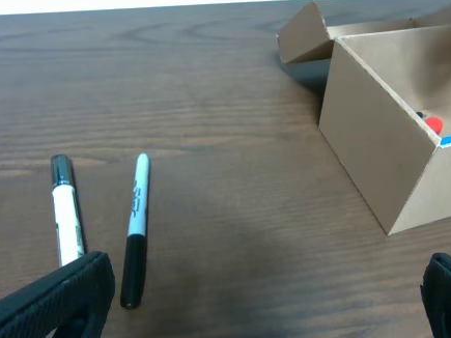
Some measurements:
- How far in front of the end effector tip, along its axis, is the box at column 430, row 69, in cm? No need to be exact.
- I'd say 28 cm.
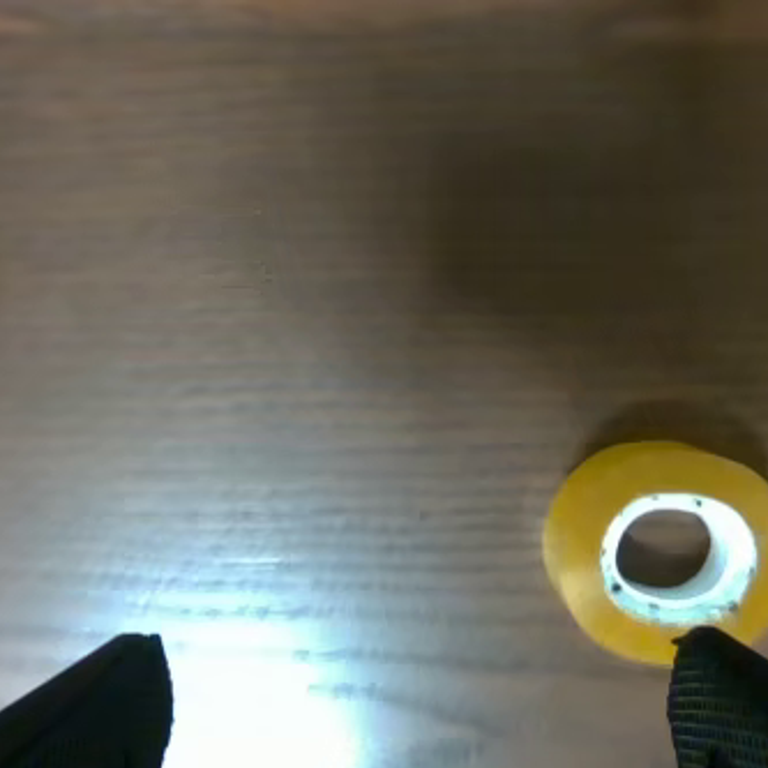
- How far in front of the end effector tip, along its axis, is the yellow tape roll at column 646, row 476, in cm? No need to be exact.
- I'd say 9 cm.
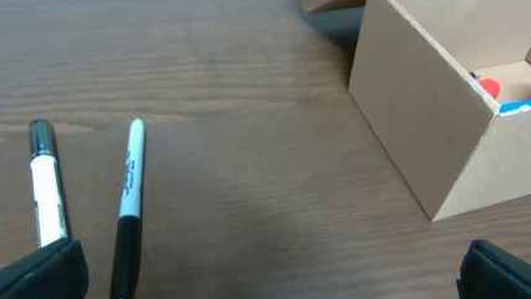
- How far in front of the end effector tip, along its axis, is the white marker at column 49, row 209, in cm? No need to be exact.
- I'd say 12 cm.
